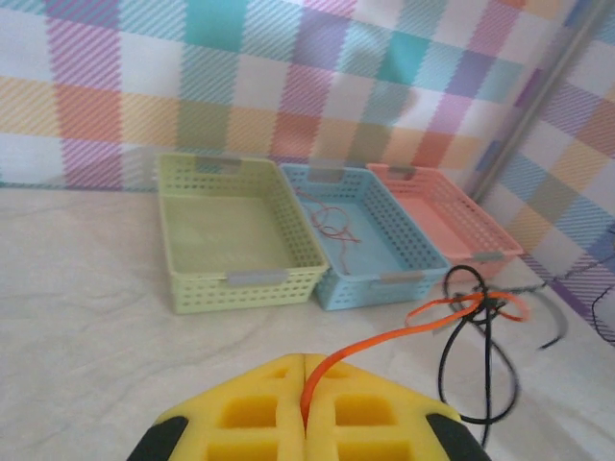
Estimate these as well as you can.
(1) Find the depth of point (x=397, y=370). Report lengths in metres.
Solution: 0.510 metres
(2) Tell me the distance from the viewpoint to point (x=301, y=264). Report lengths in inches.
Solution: 22.9 inches
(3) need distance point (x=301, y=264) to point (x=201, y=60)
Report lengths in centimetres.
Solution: 35.5 centimetres
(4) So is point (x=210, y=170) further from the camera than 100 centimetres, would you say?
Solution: no
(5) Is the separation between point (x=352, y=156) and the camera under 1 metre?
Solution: yes
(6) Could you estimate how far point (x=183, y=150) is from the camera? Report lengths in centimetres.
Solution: 67.4 centimetres
